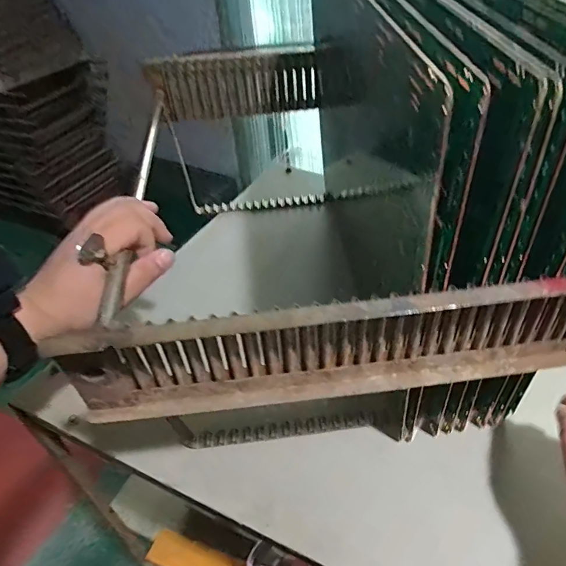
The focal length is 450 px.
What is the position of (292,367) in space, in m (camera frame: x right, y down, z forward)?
(0.009, 0.066, 0.334)

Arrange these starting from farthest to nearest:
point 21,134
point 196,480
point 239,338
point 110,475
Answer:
point 21,134 → point 110,475 → point 196,480 → point 239,338

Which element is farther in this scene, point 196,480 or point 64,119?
point 64,119

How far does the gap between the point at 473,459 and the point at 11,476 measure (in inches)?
46.95

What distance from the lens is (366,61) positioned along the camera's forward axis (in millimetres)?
714

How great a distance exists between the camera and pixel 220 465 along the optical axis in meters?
0.44

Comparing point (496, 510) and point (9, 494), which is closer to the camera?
point (496, 510)

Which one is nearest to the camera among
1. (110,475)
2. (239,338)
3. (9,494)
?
(239,338)

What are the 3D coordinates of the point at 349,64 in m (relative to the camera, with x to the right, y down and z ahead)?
(0.106, -0.323, 0.713)

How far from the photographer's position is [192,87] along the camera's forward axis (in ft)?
2.33

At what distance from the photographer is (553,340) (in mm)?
340

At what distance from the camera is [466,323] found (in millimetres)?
321

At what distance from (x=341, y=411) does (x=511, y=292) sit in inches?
9.42

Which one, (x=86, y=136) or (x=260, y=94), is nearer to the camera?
(x=260, y=94)

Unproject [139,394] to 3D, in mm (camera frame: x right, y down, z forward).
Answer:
(-106, 86, 340)

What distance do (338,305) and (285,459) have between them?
0.22 m

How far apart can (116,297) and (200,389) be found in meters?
0.11

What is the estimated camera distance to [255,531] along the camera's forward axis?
397 mm

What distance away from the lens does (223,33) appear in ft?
5.30

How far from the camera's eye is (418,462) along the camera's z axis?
42.4 centimetres

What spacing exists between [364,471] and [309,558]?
3.73 inches

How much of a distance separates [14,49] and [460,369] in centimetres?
185.6

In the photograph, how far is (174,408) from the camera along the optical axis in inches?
13.53
